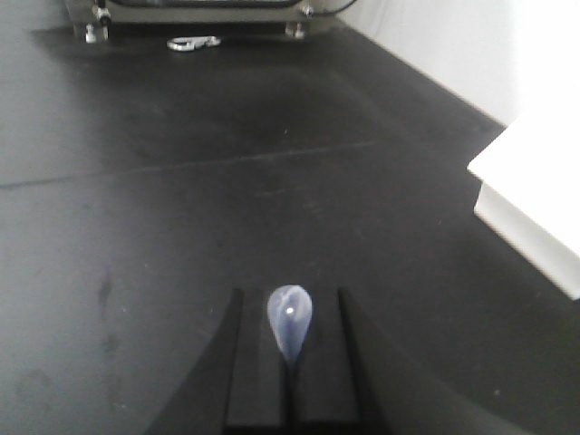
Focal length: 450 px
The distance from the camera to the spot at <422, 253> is 431 millimeters.
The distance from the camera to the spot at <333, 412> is 77 millimeters.
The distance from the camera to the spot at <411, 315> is 369 millimeters.
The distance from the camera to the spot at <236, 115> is 593 millimeters.
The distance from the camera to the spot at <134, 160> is 481 millimeters.
